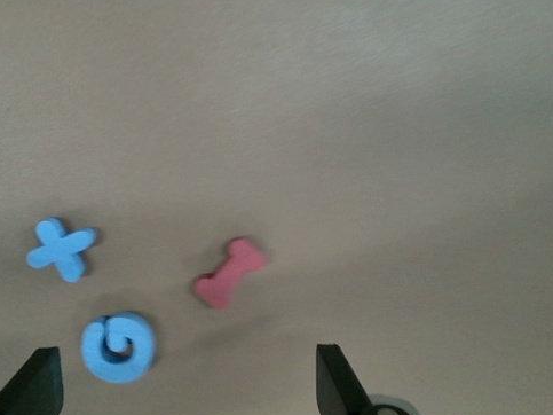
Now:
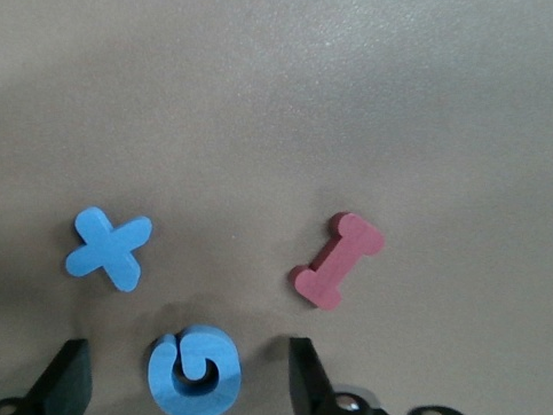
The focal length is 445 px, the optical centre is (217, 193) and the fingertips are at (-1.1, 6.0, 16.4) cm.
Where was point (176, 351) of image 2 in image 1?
[103, 329]
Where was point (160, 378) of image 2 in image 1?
[90, 349]
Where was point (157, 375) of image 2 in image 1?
[88, 346]
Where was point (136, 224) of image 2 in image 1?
[81, 233]
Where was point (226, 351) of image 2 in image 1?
[140, 332]
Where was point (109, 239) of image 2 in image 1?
[60, 242]
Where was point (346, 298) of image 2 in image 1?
[233, 302]
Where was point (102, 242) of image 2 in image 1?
[55, 245]
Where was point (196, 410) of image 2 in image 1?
[116, 374]
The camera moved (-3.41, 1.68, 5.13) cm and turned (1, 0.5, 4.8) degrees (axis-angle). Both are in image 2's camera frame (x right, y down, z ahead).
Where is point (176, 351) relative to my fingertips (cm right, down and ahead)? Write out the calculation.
In image 1: (103, 329)
Lens distortion: small
Without the rotation = (103, 329) rotated by (-1, -0.5, -4.8) degrees = (110, 347)
Shift in x = 110 − 176 = -66 px
Pixels from centre = 110 − 217 = -107 px
Depth = (focal length × move right − pixels from centre × move ahead) / shift = (445 × (-3.41) − (-107) × 5.13) / (-66) = (-1517.45 − (-548.91)) / (-66) = -968.54 / (-66) = 14.7 cm
Right of the camera = (x − centre x) × depth / focal length = (176 − 217) × 14.7 / 445 = -1.4 cm
Down from the camera = (y − centre y) × depth / focal length = (351 − 193) × 14.7 / 445 = 5.2 cm
From the fingertips = (right, down, depth) − fingertips = (-1.4, 5.2, 14.7) − (-1.1, 6.0, 16.4) = (-0.3, -0.8, -1.7) cm
If I closed now, would that point be between the fingertips? yes
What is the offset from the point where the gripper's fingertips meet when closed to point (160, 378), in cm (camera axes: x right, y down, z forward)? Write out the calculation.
In image 1: (90, 349)
Lens distortion: small
Without the rotation = (90, 349) rotated by (-1, -0.5, -4.8) degrees = (99, 369)
Shift in x = 99 − 160 = -61 px
Pixels from centre = 99 − 217 = -118 px
Depth = (focal length × move right − pixels from centre × move ahead) / shift = (445 × (-3.41) − (-118) × 5.13) / (-61) = (-1517.45 − (-605.34)) / (-61) = -912.11 / (-61) = 15.0 cm
Right of the camera = (x − centre x) × depth / focal length = (160 − 217) × 15.0 / 445 = -1.9 cm
Down from the camera = (y − centre y) × depth / focal length = (378 − 193) × 15.0 / 445 = 6.2 cm
From the fingertips = (right, down, depth) − fingertips = (-1.9, 6.2, 15.0) − (-1.1, 6.0, 16.4) = (-0.8, 0.2, -1.4) cm
If I closed now, would that point be between the fingertips? yes
